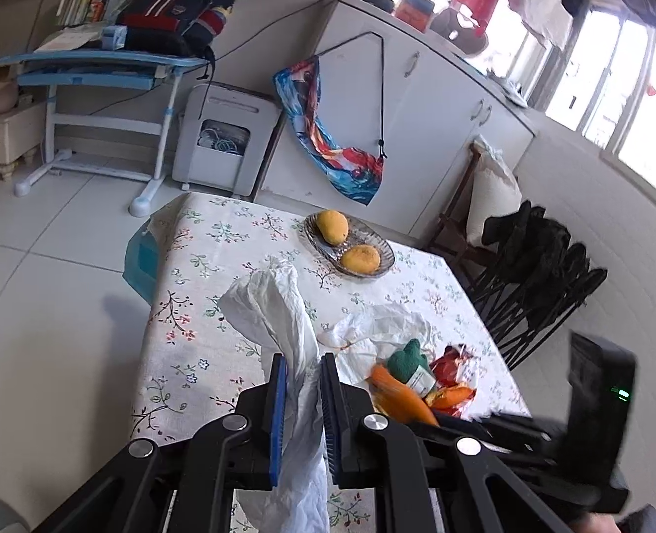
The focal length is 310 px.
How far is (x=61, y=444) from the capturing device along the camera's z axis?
1.169 ft

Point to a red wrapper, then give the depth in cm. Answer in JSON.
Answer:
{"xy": [450, 366], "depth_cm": 31.3}

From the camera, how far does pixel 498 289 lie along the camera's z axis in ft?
4.325

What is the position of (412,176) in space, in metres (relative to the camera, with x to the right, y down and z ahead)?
(0.402, -0.423, 1.370)

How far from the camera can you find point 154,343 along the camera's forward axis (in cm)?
22.1

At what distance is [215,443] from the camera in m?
0.064

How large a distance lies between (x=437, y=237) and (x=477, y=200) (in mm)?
310

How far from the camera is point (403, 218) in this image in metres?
1.521

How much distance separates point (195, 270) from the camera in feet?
0.998

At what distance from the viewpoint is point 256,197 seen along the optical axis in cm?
127.6

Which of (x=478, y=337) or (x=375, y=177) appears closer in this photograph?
(x=478, y=337)

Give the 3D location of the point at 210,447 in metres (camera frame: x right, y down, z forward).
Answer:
(-0.028, 0.044, 0.062)

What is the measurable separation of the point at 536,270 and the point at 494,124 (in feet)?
2.533

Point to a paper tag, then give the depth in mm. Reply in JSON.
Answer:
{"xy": [421, 383], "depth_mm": 282}

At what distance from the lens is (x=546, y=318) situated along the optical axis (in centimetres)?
89.8

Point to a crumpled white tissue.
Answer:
(289,410)

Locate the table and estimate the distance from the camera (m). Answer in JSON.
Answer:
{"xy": [187, 321], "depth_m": 0.254}

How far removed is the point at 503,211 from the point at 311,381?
1.414 metres

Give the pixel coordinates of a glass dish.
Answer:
(371, 241)

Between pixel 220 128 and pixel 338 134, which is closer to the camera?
pixel 220 128

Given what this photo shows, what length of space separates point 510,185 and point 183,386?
1.509 metres

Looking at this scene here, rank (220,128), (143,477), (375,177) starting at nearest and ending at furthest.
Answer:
(143,477)
(220,128)
(375,177)
